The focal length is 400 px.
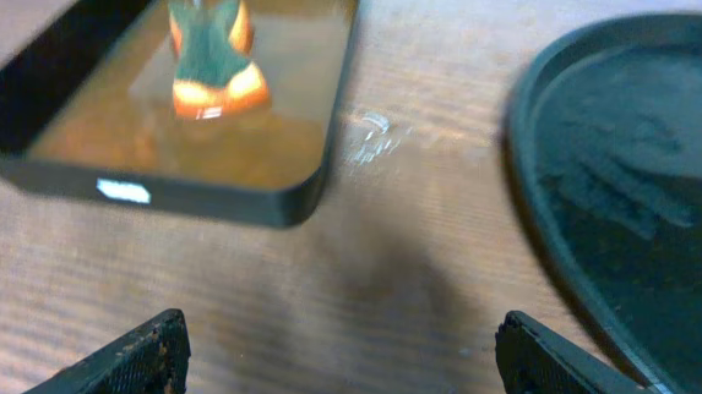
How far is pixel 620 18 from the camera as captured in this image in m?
0.306

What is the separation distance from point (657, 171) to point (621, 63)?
4.30 inches

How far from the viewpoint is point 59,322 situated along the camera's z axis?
0.171m

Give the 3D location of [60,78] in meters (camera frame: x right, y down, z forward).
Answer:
(-0.185, -0.075, 0.246)

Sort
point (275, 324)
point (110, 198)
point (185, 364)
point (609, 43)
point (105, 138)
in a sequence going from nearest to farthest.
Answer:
point (185, 364) < point (275, 324) < point (110, 198) < point (105, 138) < point (609, 43)

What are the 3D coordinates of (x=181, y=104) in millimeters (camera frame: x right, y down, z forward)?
(-104, -57, 240)

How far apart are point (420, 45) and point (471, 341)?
229 mm

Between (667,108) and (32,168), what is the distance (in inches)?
14.90

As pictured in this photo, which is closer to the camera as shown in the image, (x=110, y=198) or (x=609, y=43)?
(x=110, y=198)

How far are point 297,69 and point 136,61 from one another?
0.379 feet

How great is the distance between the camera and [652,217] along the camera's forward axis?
217 mm

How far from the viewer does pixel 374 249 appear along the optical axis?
20.1cm

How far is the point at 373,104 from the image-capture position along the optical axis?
0.878 ft

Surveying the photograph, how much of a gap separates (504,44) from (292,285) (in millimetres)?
259

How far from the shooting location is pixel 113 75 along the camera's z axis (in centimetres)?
26.9

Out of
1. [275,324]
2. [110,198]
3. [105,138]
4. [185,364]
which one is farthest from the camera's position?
[105,138]

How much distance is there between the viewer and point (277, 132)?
244mm

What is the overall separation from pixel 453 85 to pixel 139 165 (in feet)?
0.699

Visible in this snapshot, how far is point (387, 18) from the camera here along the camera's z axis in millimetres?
335

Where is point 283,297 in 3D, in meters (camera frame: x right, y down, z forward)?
(-0.031, 0.047, 0.184)

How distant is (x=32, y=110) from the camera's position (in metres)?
0.229

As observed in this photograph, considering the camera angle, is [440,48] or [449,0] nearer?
[440,48]

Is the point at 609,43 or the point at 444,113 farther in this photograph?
the point at 609,43
